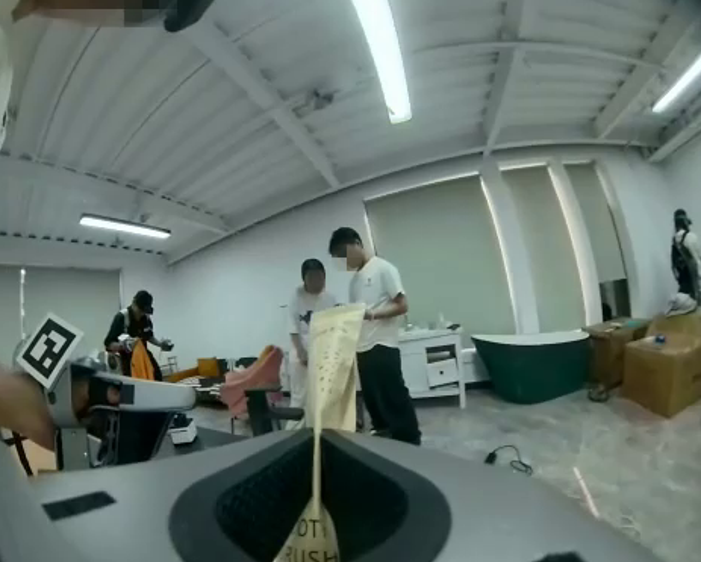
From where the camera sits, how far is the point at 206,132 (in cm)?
175.3

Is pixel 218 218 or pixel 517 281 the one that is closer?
pixel 517 281

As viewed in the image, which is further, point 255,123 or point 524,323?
point 524,323

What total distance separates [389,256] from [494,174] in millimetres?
1784

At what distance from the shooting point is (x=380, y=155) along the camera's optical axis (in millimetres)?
2857

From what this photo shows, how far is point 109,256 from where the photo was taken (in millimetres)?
2836

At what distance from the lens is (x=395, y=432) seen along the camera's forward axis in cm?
130.8

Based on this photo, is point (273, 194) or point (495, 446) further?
point (273, 194)

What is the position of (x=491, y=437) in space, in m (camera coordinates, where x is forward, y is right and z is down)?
(1.442, 1.178, 1.185)

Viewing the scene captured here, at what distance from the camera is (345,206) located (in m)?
3.29

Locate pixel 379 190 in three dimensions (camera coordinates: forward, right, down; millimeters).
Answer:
(3196, 422, -1289)

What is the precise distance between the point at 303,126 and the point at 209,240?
108.57 inches

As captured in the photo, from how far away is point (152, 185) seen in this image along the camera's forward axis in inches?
81.67

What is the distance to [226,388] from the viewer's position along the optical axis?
6.425ft

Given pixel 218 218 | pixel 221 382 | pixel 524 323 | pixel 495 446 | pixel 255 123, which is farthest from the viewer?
pixel 218 218

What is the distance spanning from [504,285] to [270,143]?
3.19 m

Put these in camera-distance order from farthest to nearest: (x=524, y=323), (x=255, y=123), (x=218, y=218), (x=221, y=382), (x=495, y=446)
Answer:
(x=218, y=218), (x=221, y=382), (x=524, y=323), (x=255, y=123), (x=495, y=446)

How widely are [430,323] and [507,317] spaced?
3.371 feet

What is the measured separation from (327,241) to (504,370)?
2698mm

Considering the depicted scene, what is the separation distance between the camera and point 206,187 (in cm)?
254.4

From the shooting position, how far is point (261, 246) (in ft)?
11.71

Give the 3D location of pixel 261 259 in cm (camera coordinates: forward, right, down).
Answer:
(353.6, -144.9, -37.5)

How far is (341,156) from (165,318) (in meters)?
4.48
